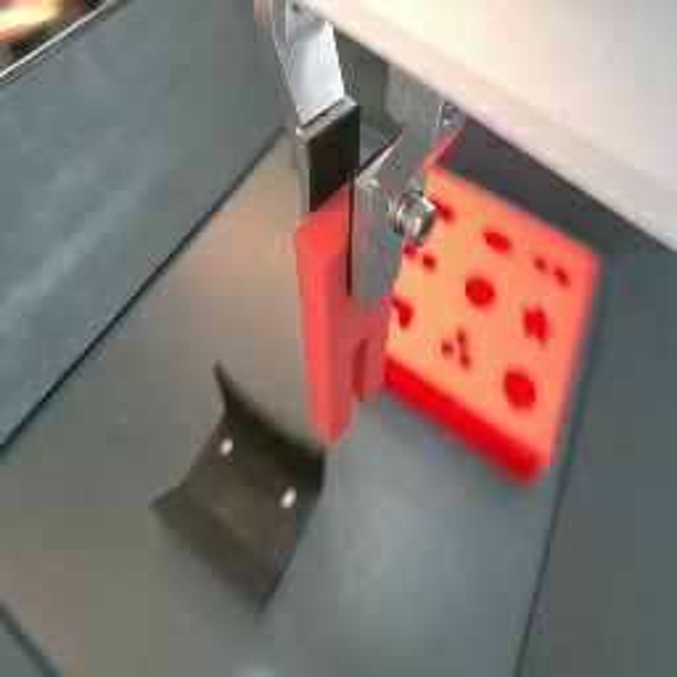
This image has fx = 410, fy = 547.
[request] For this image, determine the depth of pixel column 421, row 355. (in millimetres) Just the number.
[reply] 425
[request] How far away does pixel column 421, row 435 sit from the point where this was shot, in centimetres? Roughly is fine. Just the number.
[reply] 44
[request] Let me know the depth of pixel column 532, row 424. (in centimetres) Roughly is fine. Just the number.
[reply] 40
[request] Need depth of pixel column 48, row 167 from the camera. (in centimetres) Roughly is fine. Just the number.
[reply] 44
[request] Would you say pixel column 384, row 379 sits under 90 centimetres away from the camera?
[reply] yes
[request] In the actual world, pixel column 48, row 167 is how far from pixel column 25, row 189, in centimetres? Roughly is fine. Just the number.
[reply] 3
